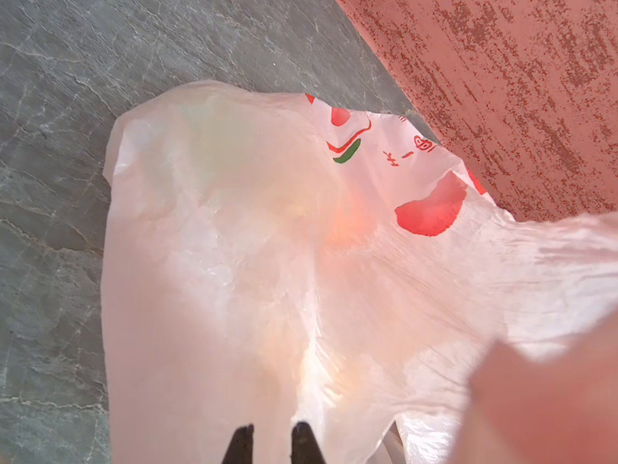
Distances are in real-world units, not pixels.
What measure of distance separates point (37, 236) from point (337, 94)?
1.178 feet

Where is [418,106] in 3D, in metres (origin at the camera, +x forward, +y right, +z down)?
(0.619, 0.174, -0.190)

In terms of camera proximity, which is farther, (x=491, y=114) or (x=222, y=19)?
(x=491, y=114)

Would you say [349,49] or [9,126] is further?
[349,49]

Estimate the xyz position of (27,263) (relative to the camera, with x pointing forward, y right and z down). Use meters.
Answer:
(0.187, -0.154, 0.016)

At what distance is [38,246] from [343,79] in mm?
394

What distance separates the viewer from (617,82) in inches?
20.69

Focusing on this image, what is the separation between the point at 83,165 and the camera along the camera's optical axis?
223 millimetres

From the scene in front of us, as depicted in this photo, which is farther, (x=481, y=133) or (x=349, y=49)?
(x=481, y=133)

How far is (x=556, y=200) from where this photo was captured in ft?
2.167

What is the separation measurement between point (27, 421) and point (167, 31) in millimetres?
284

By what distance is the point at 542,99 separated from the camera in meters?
0.567

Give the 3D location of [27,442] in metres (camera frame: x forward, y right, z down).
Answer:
(0.165, -0.137, 0.096)

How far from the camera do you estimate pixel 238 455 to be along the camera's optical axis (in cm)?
8.1

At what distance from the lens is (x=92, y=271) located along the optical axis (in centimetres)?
20.7

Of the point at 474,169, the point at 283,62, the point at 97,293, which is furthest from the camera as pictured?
the point at 474,169

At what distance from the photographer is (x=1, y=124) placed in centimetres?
19.8

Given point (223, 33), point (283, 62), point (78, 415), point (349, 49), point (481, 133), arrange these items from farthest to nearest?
point (481, 133)
point (349, 49)
point (283, 62)
point (223, 33)
point (78, 415)

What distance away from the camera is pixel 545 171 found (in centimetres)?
63.3

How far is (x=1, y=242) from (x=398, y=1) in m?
0.556

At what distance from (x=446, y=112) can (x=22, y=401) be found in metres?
0.635

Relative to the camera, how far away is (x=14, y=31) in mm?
219

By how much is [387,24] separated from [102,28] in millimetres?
429
